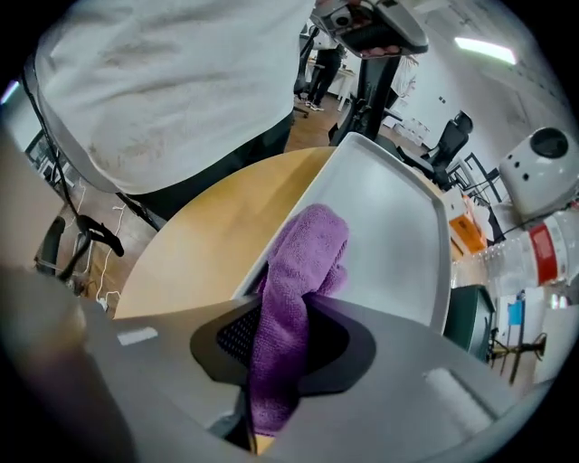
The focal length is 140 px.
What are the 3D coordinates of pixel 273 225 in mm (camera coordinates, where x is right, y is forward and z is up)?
(-16, 147, 3)

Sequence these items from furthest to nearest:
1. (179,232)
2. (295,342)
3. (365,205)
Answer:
(365,205) > (179,232) > (295,342)

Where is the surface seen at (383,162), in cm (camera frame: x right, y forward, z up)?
(18.0, 21.4, 12.6)

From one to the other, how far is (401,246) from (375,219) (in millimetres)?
55

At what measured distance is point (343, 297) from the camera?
125 mm

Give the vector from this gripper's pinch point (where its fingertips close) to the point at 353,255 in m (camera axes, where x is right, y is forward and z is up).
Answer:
(0.079, 0.034, 0.023)

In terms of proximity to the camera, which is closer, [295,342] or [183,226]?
[295,342]

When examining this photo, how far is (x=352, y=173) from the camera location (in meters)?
0.185

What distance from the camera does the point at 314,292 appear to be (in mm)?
96

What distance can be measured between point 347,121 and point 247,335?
897mm

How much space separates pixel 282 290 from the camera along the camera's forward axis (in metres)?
0.086

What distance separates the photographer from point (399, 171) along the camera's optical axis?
0.215 meters

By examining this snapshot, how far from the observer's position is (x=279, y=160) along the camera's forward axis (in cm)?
18.5

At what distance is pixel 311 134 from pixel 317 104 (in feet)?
4.011

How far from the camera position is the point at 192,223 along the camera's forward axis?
133mm

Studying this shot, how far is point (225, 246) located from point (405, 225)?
24.7cm

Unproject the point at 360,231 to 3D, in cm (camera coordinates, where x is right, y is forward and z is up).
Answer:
(8.7, 15.2, -0.4)

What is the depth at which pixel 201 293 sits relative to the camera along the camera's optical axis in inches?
4.36

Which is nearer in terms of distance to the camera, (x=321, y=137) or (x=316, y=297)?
(x=316, y=297)

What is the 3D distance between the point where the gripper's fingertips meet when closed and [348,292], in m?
0.073

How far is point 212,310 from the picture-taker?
0.219 feet

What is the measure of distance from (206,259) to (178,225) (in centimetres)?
5.4

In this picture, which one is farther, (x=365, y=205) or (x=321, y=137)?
(x=321, y=137)

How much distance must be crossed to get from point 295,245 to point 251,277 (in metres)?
0.046

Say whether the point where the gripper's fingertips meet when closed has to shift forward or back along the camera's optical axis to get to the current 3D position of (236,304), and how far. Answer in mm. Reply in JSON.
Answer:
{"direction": "back", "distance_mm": 27}

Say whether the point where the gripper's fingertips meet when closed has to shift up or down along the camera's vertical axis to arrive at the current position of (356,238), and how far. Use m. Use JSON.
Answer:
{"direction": "up", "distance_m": 0.041}

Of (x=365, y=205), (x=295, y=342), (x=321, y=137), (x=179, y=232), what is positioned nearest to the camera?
(x=295, y=342)
